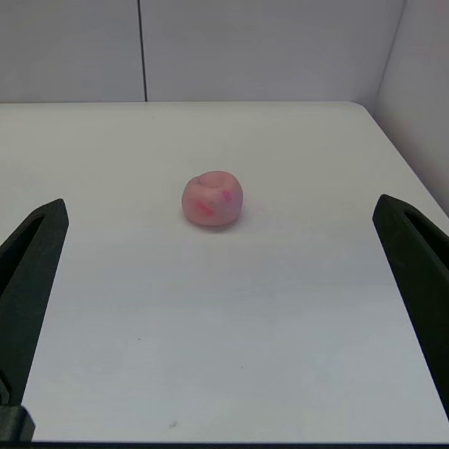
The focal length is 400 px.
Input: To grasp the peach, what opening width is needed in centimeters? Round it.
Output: Something like 6 centimeters.
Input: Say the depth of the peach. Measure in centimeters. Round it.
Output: Maybe 39 centimeters.
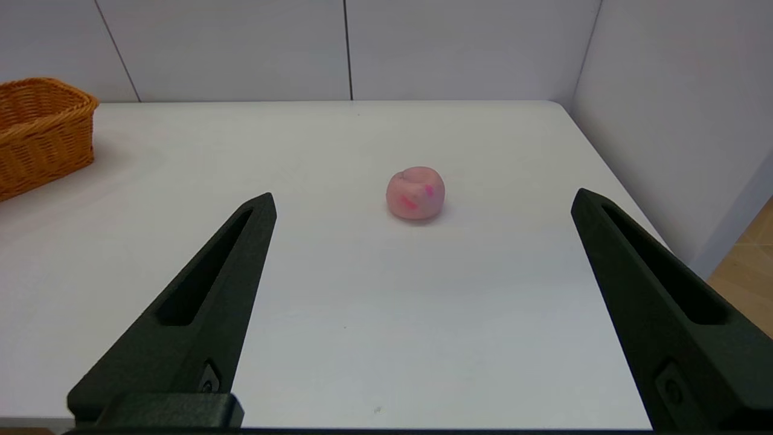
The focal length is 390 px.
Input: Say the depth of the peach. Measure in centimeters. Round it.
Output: Maybe 39 centimeters.
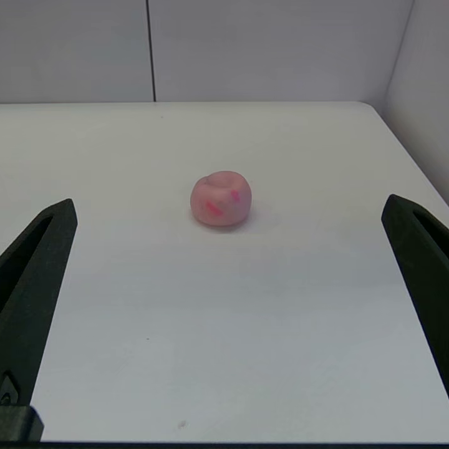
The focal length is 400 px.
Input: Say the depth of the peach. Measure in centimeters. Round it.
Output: Maybe 39 centimeters.
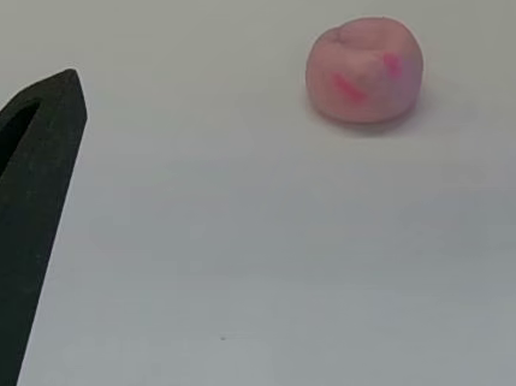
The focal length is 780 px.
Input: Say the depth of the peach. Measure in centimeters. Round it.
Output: Maybe 39 centimeters.
